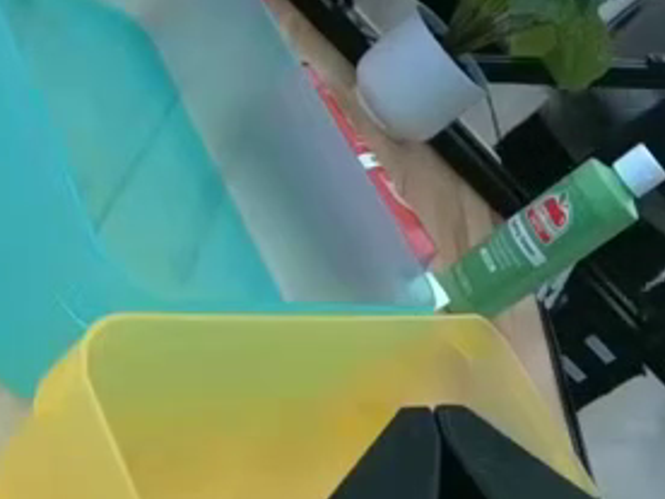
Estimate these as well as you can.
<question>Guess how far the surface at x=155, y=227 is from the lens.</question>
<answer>34.3 centimetres</answer>
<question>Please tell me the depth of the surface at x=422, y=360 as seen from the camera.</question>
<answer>37.2 centimetres</answer>
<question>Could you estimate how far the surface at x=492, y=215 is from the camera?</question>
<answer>77.5 centimetres</answer>
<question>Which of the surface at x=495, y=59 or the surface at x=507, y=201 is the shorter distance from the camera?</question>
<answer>the surface at x=495, y=59</answer>
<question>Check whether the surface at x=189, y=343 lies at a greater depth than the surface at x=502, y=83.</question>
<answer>no</answer>
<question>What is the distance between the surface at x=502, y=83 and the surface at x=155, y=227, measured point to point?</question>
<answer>46.6 centimetres</answer>
